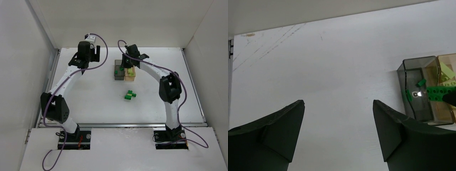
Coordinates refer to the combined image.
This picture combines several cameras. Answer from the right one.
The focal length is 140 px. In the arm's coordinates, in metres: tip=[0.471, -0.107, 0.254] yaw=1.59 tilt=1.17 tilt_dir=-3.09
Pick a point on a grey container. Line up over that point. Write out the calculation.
Grey container: at (416, 89)
Where the gripper would land: (347, 117)
Error right in the picture ≈ 0.190 m
Error up in the picture ≈ 0.072 m
Picture right, in the arm's axes = (cos(yaw), sin(yaw)) = (cos(1.59), sin(1.59)) = (-0.019, 1.000)
Picture up, in the arm's axes = (-sin(yaw), cos(yaw)) = (-1.000, -0.019)
Move = error right × picture right + error up × picture up = 0.190 × (-0.019, 1.000) + 0.072 × (-1.000, -0.019) = (-0.076, 0.189) m
Goal = tip + move = (0.471, -0.107) + (-0.076, 0.189) = (0.395, 0.082) m
Distance to move = √((-0.076)² + 0.189²) = 0.204 m
Lined up before moving (within 0.02 m)? 0.204 ≥ 0.02, so no
